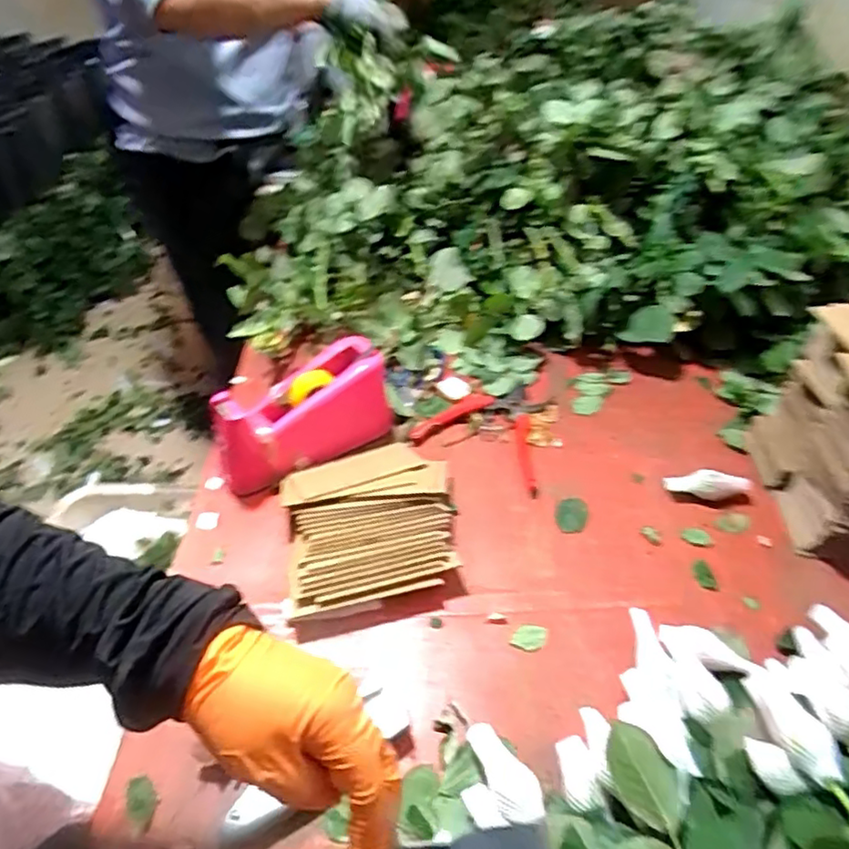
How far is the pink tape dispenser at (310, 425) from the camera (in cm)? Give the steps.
Endpoints: (219, 450), (385, 377)
Physical size ≈ 20.5 cm
Apparent size = √((385 − 219)² + (450 − 377)²) = 181 px
Focal length ≈ 620 px
Distance = focal length × physical size / apparent size = 620 × 20.5 / 181 = 70.2 cm
